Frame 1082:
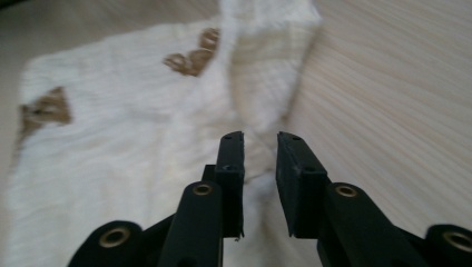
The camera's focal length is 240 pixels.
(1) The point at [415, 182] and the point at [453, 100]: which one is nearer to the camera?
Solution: the point at [415, 182]
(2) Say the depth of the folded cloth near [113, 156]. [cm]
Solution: approx. 16.2 centimetres
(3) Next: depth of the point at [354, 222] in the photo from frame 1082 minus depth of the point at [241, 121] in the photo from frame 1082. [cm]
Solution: approx. -11.1 centimetres
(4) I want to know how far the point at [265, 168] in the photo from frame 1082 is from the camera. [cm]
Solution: approx. 14.4 centimetres
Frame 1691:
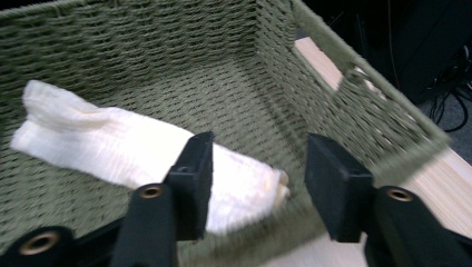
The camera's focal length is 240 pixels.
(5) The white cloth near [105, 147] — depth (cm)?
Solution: approx. 25.4 centimetres
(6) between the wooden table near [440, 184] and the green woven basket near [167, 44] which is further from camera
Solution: the green woven basket
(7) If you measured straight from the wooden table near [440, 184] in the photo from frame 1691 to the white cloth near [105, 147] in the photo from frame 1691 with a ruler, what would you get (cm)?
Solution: approx. 35.1 centimetres
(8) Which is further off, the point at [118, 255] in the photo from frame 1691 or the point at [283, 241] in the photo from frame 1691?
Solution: the point at [283, 241] in the photo from frame 1691
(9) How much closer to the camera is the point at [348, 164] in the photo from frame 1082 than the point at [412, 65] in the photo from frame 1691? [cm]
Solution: 99.3 centimetres
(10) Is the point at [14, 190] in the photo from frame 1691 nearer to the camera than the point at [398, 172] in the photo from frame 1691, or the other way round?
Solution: the point at [398, 172] in the photo from frame 1691
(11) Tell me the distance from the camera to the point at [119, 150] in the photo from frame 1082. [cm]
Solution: approx. 16.4 centimetres
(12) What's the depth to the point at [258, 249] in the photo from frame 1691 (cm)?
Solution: approx. 16.0 centimetres
